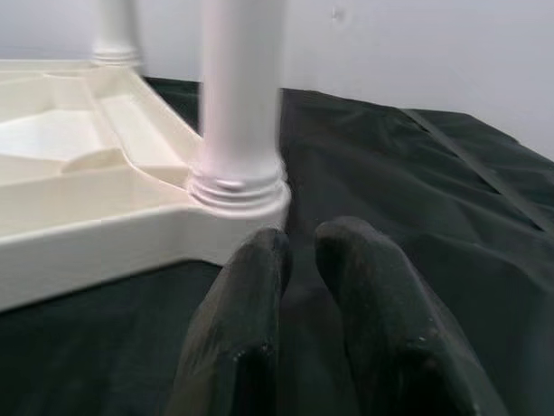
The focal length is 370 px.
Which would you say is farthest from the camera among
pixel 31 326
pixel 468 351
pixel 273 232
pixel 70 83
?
pixel 70 83

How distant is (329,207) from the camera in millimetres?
219

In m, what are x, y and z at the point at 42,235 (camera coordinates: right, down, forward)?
(-0.082, 0.010, 0.127)

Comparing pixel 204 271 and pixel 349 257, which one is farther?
pixel 204 271

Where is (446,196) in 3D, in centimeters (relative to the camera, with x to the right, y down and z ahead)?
(11.4, -0.8, 24.8)

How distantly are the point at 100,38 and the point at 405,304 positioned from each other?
17.07 inches

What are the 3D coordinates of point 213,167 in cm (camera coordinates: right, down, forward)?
(-2.6, -1.7, 15.0)

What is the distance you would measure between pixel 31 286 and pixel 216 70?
0.344 ft

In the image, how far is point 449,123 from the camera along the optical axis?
0.462 m

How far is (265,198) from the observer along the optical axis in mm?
157

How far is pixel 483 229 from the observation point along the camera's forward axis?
219 millimetres

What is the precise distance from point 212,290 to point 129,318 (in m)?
0.082

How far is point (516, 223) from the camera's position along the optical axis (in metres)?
0.232

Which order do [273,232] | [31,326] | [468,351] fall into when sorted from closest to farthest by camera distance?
[468,351]
[273,232]
[31,326]

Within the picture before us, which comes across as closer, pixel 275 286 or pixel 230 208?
pixel 275 286

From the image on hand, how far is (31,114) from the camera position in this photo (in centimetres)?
29.5

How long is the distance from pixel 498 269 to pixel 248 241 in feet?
0.474

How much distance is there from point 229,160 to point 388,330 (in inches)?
4.10

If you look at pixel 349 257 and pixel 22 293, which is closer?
pixel 349 257

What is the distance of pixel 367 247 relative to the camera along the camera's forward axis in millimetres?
76

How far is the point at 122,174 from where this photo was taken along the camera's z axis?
6.57 inches

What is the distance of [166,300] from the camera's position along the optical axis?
149 mm

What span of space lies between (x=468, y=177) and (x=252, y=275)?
0.923ft
